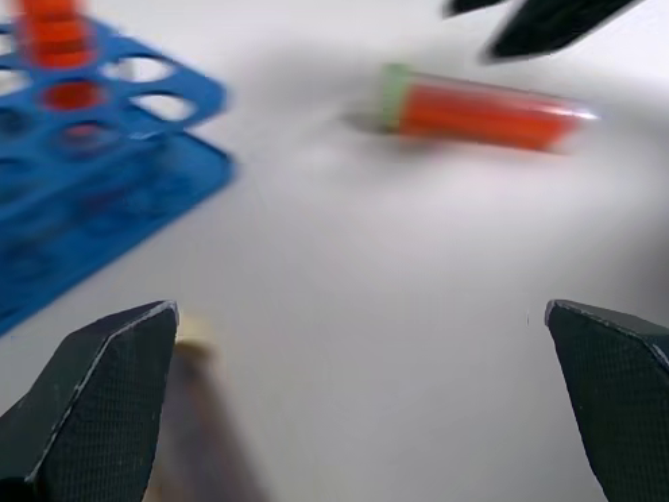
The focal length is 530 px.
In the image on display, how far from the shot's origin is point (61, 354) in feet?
0.226

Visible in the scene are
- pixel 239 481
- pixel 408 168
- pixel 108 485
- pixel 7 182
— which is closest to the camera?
pixel 108 485

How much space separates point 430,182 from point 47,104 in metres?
0.179

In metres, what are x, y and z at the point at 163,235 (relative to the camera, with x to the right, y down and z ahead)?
(-0.075, -0.007, 0.232)

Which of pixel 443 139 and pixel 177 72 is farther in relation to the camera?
pixel 443 139

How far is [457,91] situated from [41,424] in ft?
0.919

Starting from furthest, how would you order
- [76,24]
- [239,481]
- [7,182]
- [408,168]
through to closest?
[408,168] > [76,24] > [7,182] > [239,481]

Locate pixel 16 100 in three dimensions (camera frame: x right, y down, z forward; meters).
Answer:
(-0.131, -0.062, 0.216)

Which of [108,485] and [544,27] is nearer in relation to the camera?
[108,485]

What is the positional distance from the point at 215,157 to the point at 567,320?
20.6 centimetres

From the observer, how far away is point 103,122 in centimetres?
21.2

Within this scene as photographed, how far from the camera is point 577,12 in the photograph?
22.8 cm

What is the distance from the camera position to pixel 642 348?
74 mm

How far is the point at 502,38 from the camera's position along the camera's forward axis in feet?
0.858

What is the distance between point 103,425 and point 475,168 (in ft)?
0.827

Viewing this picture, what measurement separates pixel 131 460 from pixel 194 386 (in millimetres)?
80

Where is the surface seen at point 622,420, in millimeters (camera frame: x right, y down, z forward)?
(42, 25, 79)

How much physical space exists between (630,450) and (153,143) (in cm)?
19.0

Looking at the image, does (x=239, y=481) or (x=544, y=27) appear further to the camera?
(x=544, y=27)

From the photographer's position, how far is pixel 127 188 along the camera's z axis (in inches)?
9.39

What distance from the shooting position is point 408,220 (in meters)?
0.253

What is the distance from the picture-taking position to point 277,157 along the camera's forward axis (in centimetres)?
27.7

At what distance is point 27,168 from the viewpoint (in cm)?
19.0
